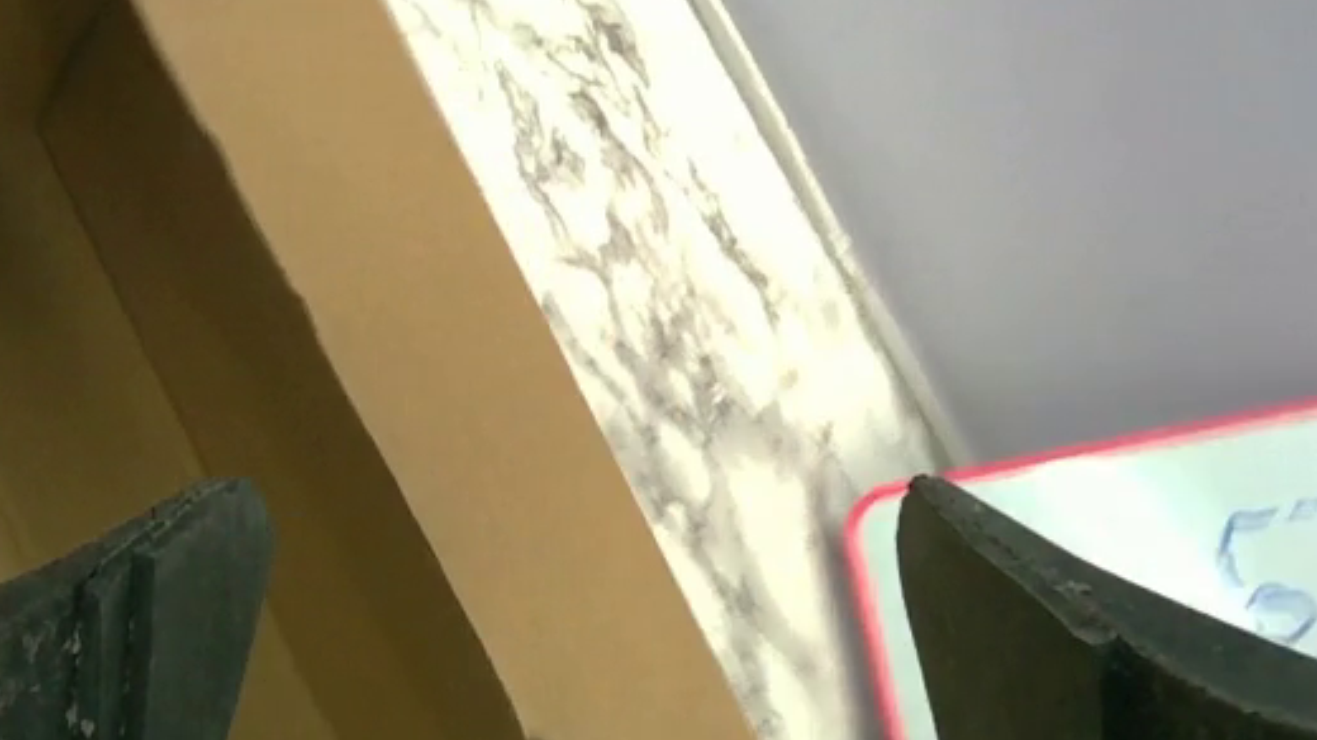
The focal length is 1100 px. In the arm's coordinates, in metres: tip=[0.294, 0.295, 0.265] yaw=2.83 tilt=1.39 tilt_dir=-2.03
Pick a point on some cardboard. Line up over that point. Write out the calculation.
Cardboard: pixel (130, 272)
Spot straight below the gripper: (82, 723)
Gap right in the picture ≈ -0.018 m, ignoring height (the point only appears right of the landing spot because of the viewpoint)
Gap up in the picture ≈ 0.138 m
Picture right, in the arm's axes = (cos(yaw), sin(yaw)) = (cos(2.83), sin(2.83)) = (-0.952, 0.307)
Picture up, in the arm's axes = (-sin(yaw), cos(yaw)) = (-0.307, -0.952)
Move = gap right × picture right + gap up × picture up = -0.018 × (-0.952, 0.307) + 0.138 × (-0.307, -0.952) = (-0.025, -0.137) m
New position = tip + move = (0.294, 0.295) + (-0.025, -0.137) = (0.269, 0.158) m
Length of the move = √((-0.025)² + (-0.137)²) = 0.139 m
Lined up already (within 0.02 m)? 0.139 ≥ 0.02, so no
